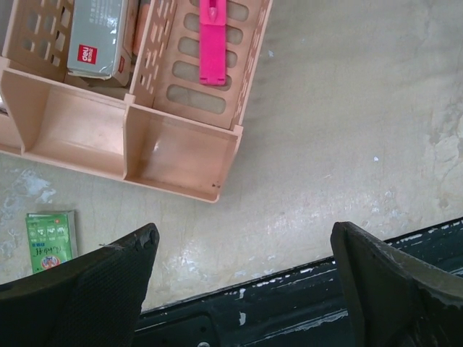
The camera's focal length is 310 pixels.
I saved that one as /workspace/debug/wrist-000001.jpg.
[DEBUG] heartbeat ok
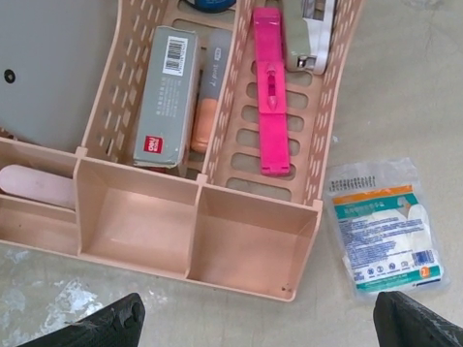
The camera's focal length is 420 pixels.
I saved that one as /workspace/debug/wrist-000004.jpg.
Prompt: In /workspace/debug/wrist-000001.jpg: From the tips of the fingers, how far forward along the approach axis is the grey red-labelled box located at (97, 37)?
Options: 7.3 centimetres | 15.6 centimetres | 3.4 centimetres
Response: 15.6 centimetres

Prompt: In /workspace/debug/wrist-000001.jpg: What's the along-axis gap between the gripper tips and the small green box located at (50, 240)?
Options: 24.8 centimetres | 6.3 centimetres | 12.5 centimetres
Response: 6.3 centimetres

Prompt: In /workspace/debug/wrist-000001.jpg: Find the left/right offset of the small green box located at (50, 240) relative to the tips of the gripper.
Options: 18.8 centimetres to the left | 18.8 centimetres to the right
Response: 18.8 centimetres to the left

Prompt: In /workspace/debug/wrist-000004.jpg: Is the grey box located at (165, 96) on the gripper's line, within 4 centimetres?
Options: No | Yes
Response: No

